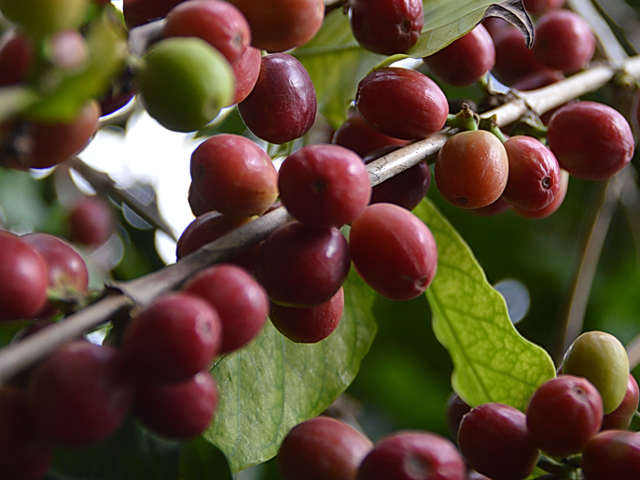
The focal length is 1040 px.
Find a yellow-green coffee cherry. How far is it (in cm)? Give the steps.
Pixel: (186, 83)
Edge pixels: (145, 63), (229, 104)
Apparent span = √((229 − 145)² + (104 − 63)²) = 93 px
Actual span ≈ 1.3 cm
Distance = focal length × actual span / apparent span = 1040 × 1.3 / 93 = 14.5 cm
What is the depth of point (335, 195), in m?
0.155
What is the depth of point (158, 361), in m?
0.133
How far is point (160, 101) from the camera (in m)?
0.141
